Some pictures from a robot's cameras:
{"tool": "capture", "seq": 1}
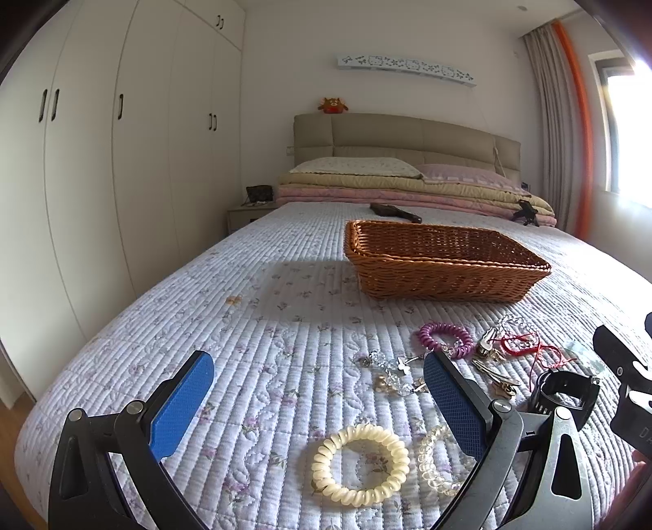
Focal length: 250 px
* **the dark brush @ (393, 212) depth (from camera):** 0.87 meters.
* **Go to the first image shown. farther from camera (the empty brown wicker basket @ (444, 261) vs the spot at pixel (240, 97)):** The spot at pixel (240, 97).
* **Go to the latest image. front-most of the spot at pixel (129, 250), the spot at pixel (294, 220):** The spot at pixel (294, 220).
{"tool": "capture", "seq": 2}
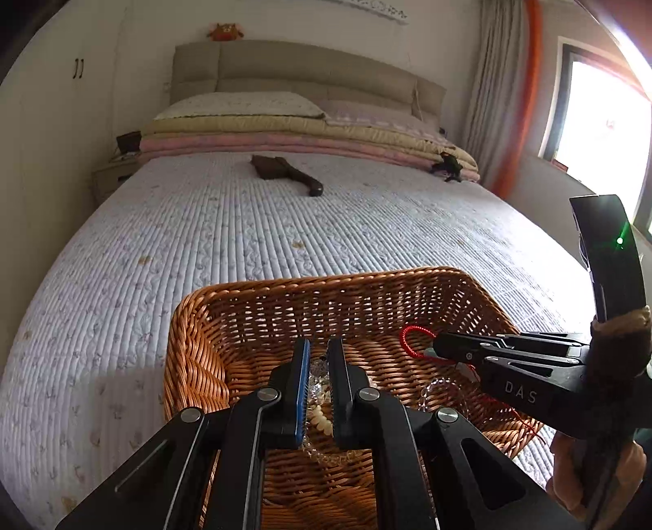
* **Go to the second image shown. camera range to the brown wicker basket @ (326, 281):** 0.21 meters.
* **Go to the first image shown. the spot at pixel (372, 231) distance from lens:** 0.41 meters.
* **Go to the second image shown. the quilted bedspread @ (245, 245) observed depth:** 0.34 meters.
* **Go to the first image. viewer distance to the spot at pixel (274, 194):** 1.97 meters.
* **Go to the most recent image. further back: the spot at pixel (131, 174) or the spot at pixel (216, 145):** The spot at pixel (131, 174).
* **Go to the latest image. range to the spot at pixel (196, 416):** 0.06 meters.
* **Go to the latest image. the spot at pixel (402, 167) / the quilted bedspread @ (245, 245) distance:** 0.96 meters.
